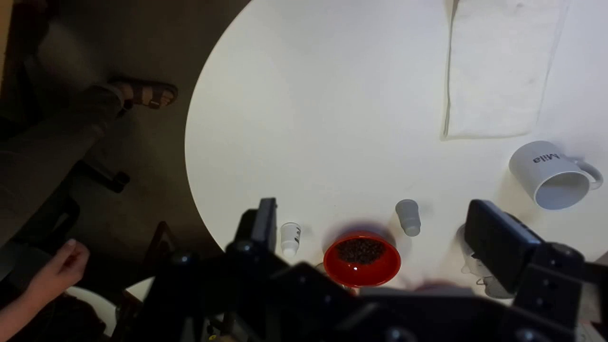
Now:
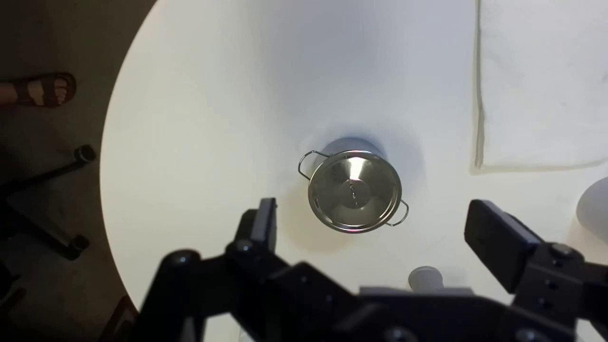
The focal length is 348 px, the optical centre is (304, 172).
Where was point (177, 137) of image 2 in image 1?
[241, 113]
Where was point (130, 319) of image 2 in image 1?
[168, 241]
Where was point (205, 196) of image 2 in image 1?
[259, 152]
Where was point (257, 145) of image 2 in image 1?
[297, 120]
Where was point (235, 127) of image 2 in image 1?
[282, 108]
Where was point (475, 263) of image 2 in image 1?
[441, 198]
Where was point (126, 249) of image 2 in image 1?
[201, 187]
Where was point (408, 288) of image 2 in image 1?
[396, 213]
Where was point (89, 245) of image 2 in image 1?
[130, 180]
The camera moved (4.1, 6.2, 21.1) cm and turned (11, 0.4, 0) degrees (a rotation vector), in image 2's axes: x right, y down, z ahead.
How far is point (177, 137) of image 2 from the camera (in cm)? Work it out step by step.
Same point in image 1: (241, 113)
Lens distortion: small
Corrected for the turn = (241, 113) rotated by (-11, -0.4, 0) degrees = (239, 180)
Disparity in x = 239 - 177 = 62 px
Pixels from centre = 239 - 304 = -65 px
Depth = (focal length * move right - pixels from centre * move ahead) / disparity = (348 * 4.1 - (-65) * 21.1) / 62 = (1426.8 - (-1371.5)) / 62 = 2798.3 / 62 = 45.1 cm
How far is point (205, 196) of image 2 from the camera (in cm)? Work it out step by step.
Same point in image 1: (259, 152)
Lens distortion: small
Corrected for the turn = (259, 152) rotated by (-11, -0.4, 0) degrees = (256, 219)
Disparity in x = 256 - 205 = 51 px
Pixels from centre = 256 - 304 = -48 px
Depth = (focal length * move right - pixels from centre * move ahead) / disparity = (348 * 4.1 - (-48) * 21.1) / 51 = (1426.8 - (-1012.8)) / 51 = 2439.6 / 51 = 47.8 cm
